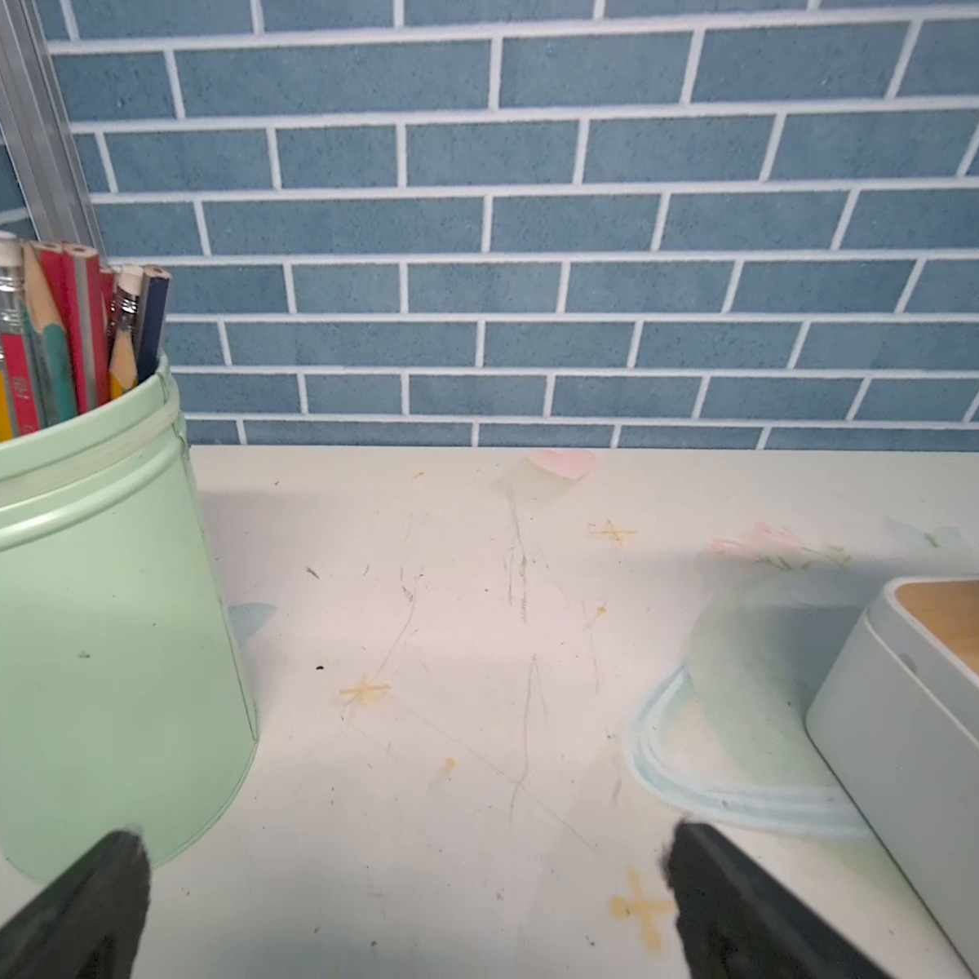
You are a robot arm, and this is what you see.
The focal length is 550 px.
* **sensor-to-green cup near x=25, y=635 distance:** 14.0 cm
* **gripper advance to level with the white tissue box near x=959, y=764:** 5.9 cm
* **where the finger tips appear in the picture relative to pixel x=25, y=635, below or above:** below
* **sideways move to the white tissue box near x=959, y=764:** right 17.3 cm
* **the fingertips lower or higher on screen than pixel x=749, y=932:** higher
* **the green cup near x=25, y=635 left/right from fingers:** left 9.8 cm
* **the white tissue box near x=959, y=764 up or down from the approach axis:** down
